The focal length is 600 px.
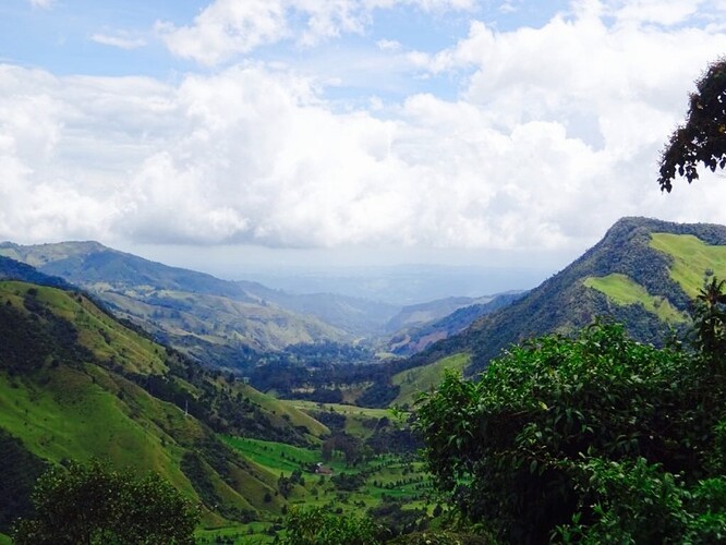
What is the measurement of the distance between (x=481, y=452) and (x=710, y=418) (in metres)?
4.73

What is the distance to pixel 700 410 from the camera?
12.0m

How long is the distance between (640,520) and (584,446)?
4.15 m

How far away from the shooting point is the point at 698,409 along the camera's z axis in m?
12.1

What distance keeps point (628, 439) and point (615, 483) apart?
10.7ft

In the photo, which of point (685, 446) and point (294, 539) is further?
point (294, 539)

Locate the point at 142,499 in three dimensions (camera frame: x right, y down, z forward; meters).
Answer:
(-17.52, 18.03, 47.84)

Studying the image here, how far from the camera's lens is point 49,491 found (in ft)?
152

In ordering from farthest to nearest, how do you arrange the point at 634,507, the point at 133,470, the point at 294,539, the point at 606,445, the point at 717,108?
the point at 133,470 > the point at 294,539 > the point at 717,108 > the point at 606,445 > the point at 634,507

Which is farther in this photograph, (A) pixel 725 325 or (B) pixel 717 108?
(B) pixel 717 108

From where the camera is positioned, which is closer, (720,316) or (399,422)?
(720,316)

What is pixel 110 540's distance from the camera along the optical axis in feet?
153

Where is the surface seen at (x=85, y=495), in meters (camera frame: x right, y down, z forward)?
(-21.40, 17.19, 46.50)

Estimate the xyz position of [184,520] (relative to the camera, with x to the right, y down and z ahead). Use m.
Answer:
(-14.62, 20.35, 49.47)

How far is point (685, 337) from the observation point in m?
13.3

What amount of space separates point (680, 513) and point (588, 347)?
22.3 ft

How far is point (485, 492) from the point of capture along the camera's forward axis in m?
13.4

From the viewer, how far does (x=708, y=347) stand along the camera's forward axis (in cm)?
1264

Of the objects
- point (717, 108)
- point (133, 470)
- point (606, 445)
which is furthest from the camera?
point (133, 470)

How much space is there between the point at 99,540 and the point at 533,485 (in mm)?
45678

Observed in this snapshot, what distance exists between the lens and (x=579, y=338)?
51.3ft

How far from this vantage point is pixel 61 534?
46.5m

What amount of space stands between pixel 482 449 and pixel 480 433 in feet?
2.69
